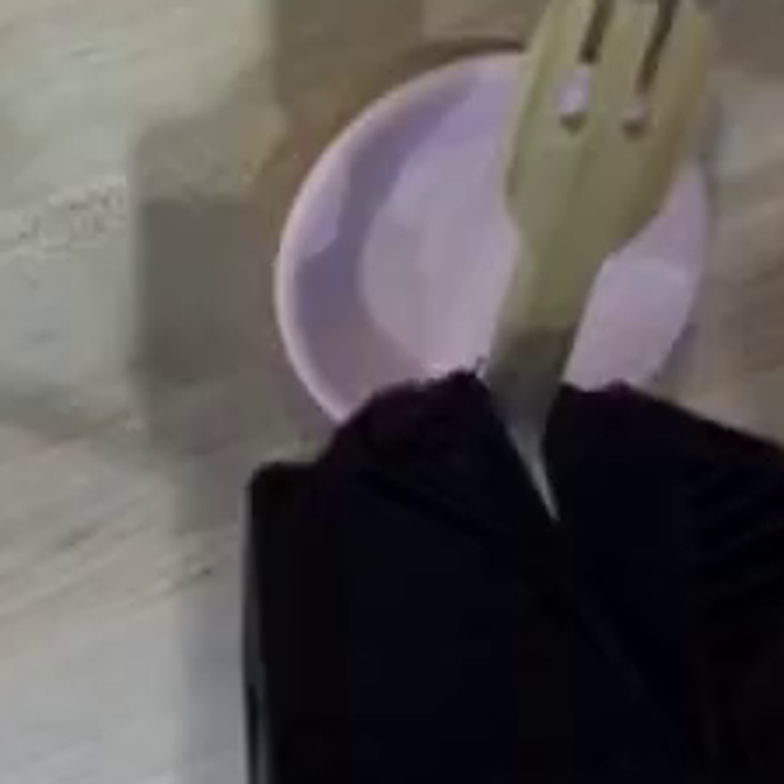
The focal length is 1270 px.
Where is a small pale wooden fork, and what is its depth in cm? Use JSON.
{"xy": [589, 152], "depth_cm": 18.6}
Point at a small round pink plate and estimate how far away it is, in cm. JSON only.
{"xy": [421, 253], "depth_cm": 23.3}
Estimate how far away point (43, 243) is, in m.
0.23
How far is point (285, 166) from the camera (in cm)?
22.7
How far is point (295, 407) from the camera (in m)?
0.25
